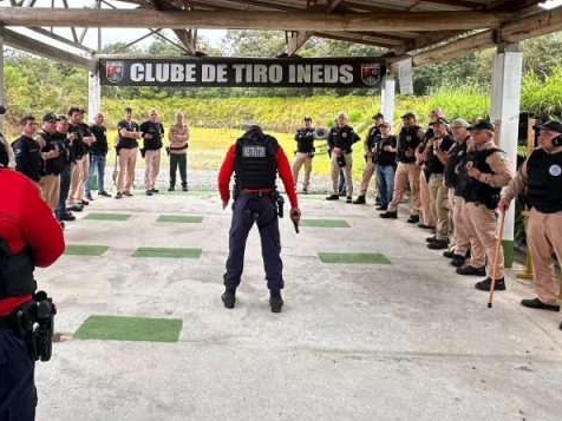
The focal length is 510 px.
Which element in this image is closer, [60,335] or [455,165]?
[60,335]

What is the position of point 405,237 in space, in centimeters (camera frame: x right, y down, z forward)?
(175, 31, 792)

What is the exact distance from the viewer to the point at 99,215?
8.36 metres

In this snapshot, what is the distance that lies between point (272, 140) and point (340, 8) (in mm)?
3501

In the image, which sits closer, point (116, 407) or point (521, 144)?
point (116, 407)

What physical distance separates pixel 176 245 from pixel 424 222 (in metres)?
4.09

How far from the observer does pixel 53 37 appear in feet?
26.2

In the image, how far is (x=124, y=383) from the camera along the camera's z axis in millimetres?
3362

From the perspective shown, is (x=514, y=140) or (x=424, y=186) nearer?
(x=514, y=140)

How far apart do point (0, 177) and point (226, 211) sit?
729 centimetres

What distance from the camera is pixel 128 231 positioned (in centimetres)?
732

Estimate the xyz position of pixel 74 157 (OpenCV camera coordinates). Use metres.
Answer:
(-3.40, -0.88, 8.03)

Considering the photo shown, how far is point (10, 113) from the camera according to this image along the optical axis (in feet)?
55.1

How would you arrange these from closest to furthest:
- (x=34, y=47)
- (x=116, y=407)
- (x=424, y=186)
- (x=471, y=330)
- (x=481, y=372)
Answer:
(x=116, y=407) < (x=481, y=372) < (x=471, y=330) < (x=34, y=47) < (x=424, y=186)

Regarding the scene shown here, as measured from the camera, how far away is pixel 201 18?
6.06 metres

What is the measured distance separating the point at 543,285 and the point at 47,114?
20.4 ft

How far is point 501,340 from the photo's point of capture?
446 centimetres

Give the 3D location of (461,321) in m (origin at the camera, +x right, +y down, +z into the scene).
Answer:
(1.47, 0.87, 4.80)

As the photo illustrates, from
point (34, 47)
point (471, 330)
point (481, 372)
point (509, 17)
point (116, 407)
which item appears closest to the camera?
point (116, 407)

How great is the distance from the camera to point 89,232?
7162 mm

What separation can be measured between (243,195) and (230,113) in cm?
1837

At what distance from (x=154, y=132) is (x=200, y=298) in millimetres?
6340

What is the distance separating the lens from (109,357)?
366 cm
